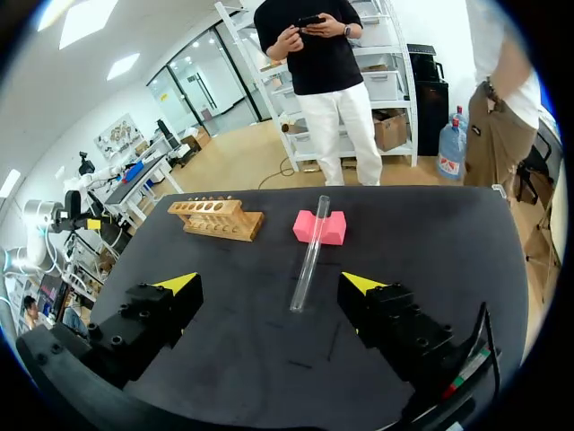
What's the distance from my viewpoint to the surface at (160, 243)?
19.9 inches.

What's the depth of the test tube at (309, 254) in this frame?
11.5 inches.

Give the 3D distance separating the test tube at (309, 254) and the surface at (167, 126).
185.5 inches.

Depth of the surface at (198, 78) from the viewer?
130.0 inches.

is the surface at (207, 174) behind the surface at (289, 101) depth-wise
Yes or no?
Yes.

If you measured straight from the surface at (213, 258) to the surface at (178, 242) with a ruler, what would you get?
6.2 inches.

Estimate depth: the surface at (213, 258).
15.1 inches.

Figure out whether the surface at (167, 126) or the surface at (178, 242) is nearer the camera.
The surface at (178, 242).

